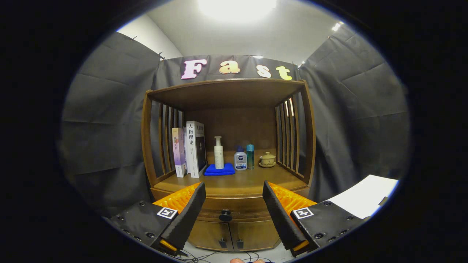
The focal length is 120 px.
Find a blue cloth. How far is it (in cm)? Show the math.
Location: (212, 172)
Opposite edges: (205, 170), (233, 168)
Apparent span = sqrt((233 - 205)^2 + (170 - 168)^2) = 28 px
True span: about 12.2 cm
Distance from the camera = focal length * true span / apparent span = 120 * 12.2 / 28 = 52.3 cm
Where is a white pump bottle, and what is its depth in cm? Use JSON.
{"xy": [218, 148], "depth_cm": 54.4}
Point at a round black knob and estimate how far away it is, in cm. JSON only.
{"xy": [225, 217], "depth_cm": 27.0}
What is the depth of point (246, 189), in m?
0.35
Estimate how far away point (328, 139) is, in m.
0.83
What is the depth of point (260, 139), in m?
0.65
